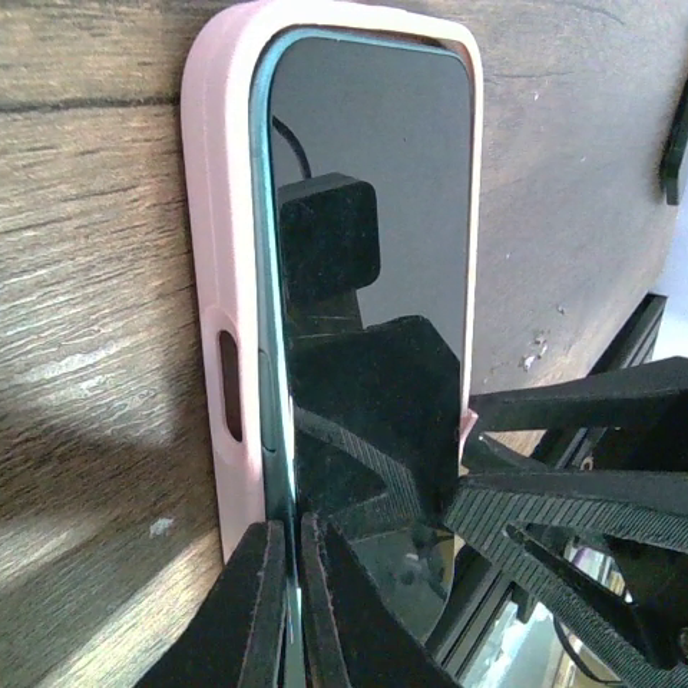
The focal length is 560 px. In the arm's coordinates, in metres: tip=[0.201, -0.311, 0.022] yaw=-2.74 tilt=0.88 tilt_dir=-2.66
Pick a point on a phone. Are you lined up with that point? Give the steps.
Phone: at (331, 115)
Going straight down, the gripper lands at: (224, 515)
Gap right in the image ~ 0.013 m
Gap up in the image ~ 0.069 m
Image right, in the arm's axes = (cos(yaw), sin(yaw)) = (cos(-2.74), sin(-2.74)) = (-0.920, -0.391)
Image up, in the arm's axes = (-sin(yaw), cos(yaw)) = (0.391, -0.920)
Move = gap right * image right + gap up * image up = 0.013 * (-0.920, -0.391) + 0.069 * (0.391, -0.920) = (0.015, -0.069) m
Target = tip + move = (0.201, -0.311) + (0.015, -0.069) = (0.216, -0.380) m
Distance to move = sqrt(0.015**2 + (-0.069)**2) = 0.071 m
Lined up (within 0.02 m)? 0.071 >= 0.02, so no
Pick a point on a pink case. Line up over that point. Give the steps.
Pink case: at (222, 58)
Going straight down, the gripper lands at: (224, 515)
Gap right in the image ~ -0.005 m
Gap up in the image ~ 0.076 m
Image right, in the arm's axes = (cos(yaw), sin(yaw)) = (cos(-2.74), sin(-2.74)) = (-0.920, -0.391)
Image up, in the arm's axes = (-sin(yaw), cos(yaw)) = (0.391, -0.920)
Move = gap right * image right + gap up * image up = -0.005 * (-0.920, -0.391) + 0.076 * (0.391, -0.920) = (0.034, -0.068) m
Target = tip + move = (0.201, -0.311) + (0.034, -0.068) = (0.235, -0.379) m
Distance to move = sqrt(0.034**2 + (-0.068)**2) = 0.076 m
Already lined up (within 0.02 m)? 0.076 >= 0.02, so no
